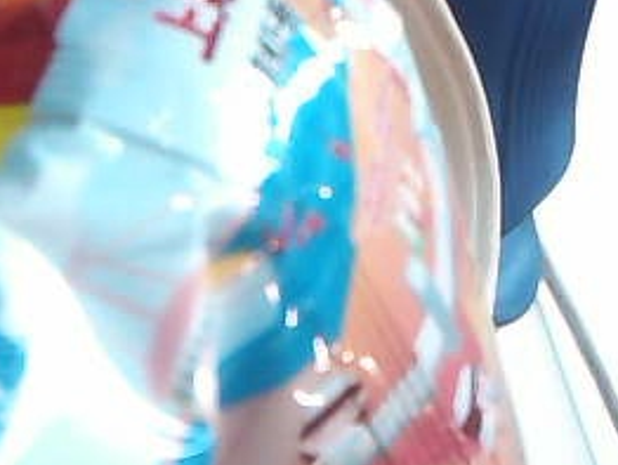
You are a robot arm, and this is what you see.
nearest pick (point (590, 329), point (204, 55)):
Point (204, 55).
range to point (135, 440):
7.4 cm.
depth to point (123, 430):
7.4 cm.
